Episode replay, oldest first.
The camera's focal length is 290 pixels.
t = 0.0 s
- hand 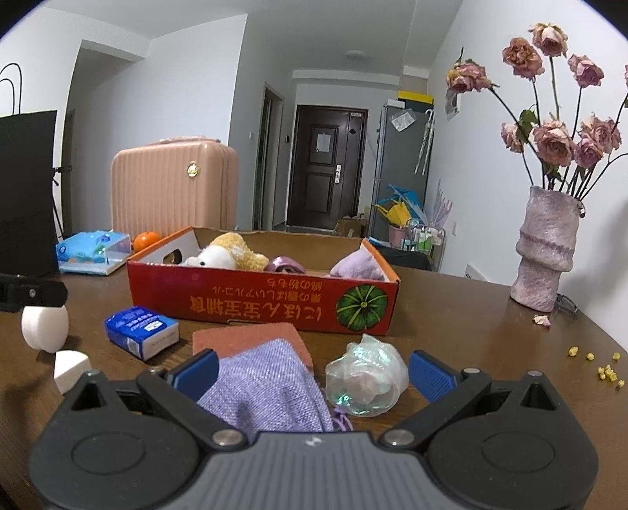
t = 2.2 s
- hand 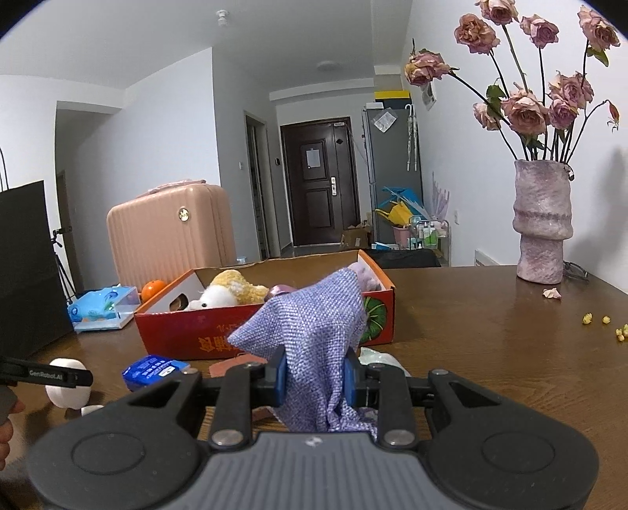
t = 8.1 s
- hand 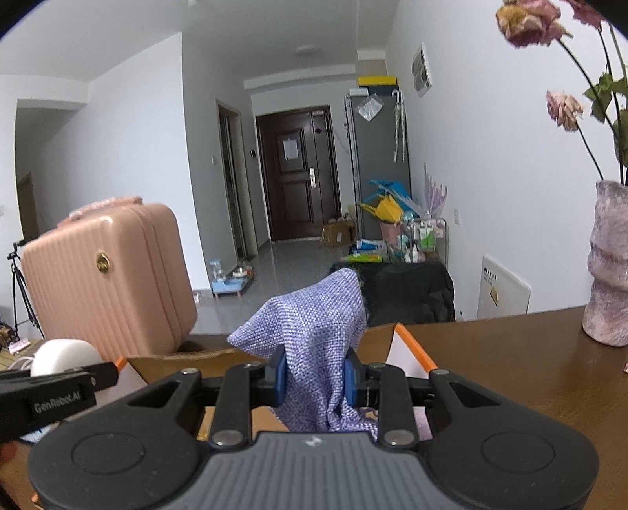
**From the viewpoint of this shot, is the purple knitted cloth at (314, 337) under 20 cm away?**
yes

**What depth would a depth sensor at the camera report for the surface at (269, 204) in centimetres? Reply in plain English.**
458.6 cm or so.

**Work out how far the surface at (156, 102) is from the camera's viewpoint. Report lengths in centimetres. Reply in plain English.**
About 207.3 cm.

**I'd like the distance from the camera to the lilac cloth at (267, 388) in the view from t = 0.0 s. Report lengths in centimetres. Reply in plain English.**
Roughly 16.8 cm from the viewpoint.

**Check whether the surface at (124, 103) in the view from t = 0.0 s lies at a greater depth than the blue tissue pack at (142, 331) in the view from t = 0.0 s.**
yes

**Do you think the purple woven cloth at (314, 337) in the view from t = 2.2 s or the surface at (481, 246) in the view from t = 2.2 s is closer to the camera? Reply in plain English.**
That's the purple woven cloth at (314, 337) in the view from t = 2.2 s.

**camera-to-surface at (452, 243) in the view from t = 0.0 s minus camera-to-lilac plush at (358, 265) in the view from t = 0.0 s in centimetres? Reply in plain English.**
The gap is 140.9 cm.

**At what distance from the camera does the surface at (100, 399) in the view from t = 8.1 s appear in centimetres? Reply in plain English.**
I'd estimate 14.9 cm.

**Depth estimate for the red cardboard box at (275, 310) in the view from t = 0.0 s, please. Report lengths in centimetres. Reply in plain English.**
Looks like 32.7 cm.

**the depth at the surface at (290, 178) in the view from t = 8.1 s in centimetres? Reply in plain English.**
Looks like 441.1 cm.

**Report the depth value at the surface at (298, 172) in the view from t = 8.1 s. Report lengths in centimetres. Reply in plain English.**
About 437.2 cm.

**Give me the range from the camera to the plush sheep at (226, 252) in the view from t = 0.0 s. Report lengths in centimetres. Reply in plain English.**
Looks like 36.6 cm.

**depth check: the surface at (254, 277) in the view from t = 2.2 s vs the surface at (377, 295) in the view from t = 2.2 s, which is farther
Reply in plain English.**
The surface at (254, 277) in the view from t = 2.2 s is farther.

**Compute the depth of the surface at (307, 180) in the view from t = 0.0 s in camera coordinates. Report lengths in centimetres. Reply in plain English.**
The surface at (307, 180) in the view from t = 0.0 s sits about 469.7 cm away.

